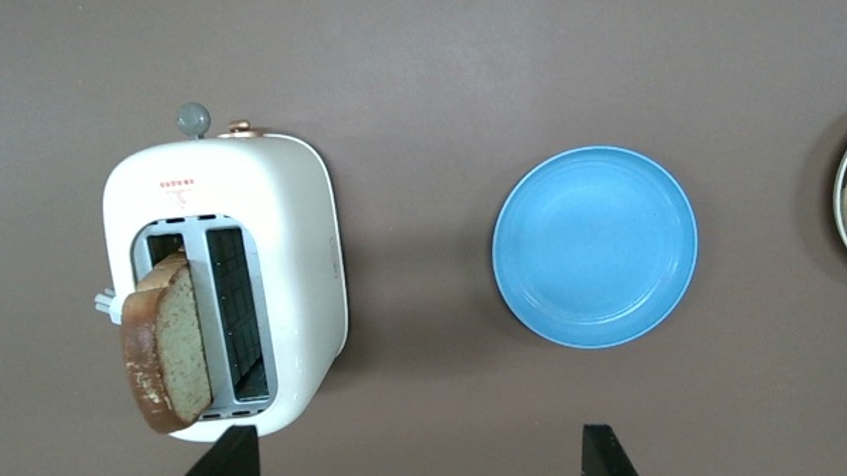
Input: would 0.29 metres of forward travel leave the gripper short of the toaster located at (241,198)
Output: nope
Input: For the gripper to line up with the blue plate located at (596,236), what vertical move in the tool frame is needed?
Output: 0.021 metres up
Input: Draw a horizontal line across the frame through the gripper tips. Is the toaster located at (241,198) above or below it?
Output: above
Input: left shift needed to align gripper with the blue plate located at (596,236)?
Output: nope
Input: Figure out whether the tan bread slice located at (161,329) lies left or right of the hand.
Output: left
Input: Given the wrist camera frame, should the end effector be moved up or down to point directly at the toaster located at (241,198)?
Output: up
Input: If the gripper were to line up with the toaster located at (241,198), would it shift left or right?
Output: left
